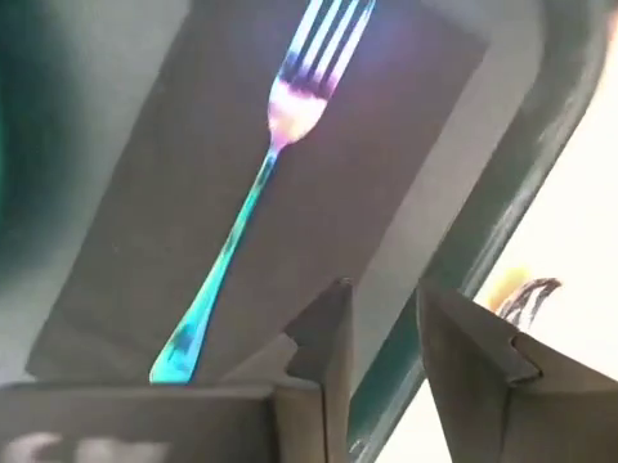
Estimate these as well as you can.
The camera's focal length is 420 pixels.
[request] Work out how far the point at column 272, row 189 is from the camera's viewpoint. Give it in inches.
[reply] Estimated at 7.0in.
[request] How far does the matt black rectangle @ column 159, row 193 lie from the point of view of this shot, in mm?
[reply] Looks like 177mm.
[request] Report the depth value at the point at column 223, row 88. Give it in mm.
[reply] Close to 169mm.
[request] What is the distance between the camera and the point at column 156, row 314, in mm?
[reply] Close to 189mm.
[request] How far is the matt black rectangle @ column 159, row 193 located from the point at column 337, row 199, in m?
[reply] approx 0.075m
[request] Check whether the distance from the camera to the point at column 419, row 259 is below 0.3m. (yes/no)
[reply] yes
